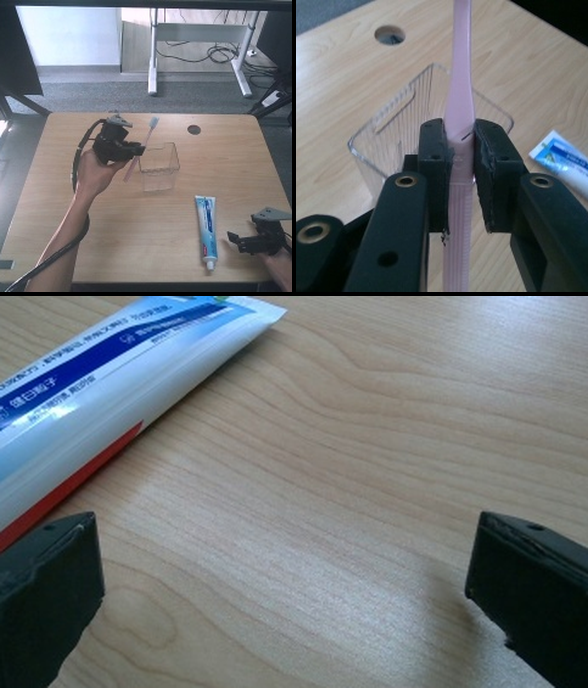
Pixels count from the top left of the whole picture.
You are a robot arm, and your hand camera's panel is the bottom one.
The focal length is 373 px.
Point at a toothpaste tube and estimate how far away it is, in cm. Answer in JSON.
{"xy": [60, 406], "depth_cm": 11.2}
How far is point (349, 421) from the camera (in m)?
0.14
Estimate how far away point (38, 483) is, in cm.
11.0
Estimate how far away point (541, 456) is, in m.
0.12
